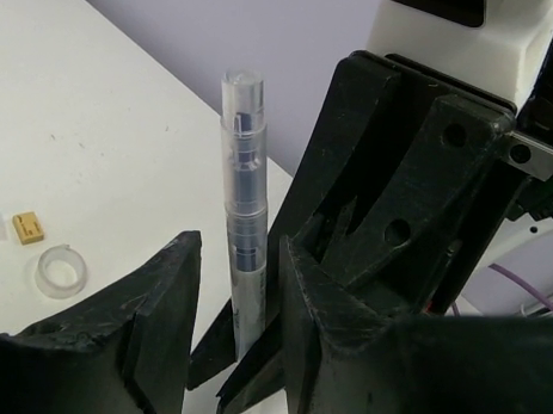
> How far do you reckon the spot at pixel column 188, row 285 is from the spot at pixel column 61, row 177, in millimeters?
I get 501 mm.
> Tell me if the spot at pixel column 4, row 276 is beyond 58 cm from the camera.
nope
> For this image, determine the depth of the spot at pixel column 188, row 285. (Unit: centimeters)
12.8 cm, roughly.
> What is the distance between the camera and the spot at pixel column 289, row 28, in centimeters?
Looks like 74.0 cm.
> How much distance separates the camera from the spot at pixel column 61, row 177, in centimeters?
That's 56.4 cm.
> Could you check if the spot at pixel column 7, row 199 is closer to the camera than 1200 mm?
yep
